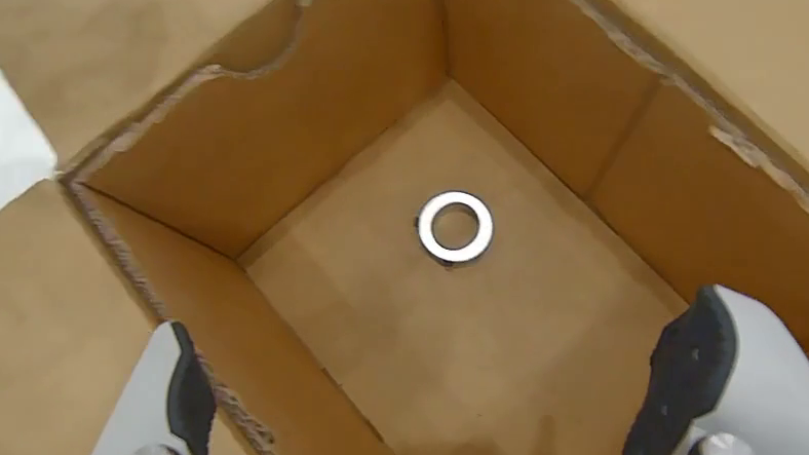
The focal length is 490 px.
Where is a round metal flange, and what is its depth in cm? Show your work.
Pixel: (466, 254)
Edge pixels: (428, 200), (482, 254)
Size in the image = √((482 − 428)² + (254 − 200)²) = 76 px
Real size ≈ 5.3 cm
Depth = focal length × real size / size in the image = 490 × 5.3 / 76 = 34.2 cm
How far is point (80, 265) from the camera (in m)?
0.204
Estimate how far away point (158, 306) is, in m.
0.205
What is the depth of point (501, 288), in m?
0.341
